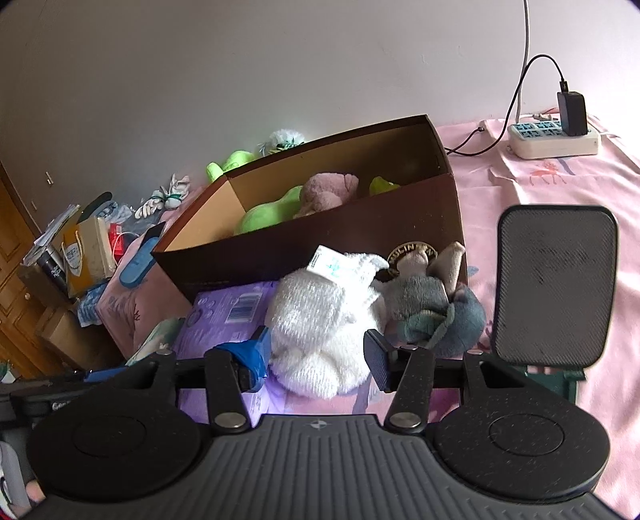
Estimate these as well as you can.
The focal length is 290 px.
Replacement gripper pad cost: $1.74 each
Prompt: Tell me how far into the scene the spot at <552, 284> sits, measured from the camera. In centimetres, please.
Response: 11.3 cm

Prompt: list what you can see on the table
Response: There's a dark brown box with soft toys in it, white and gray plush toys in front, a purple pack, a dark mesh-faced panel, a white power strip with a black adapter, and assorted clutter on the left.

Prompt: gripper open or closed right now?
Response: The gripper is open, with a wide gap between its two black jaws.

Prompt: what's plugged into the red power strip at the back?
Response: The power strip is actually white, and a black adapter with a cable is plugged into it.

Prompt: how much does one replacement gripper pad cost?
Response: One replacement gripper pad costs $1.74.

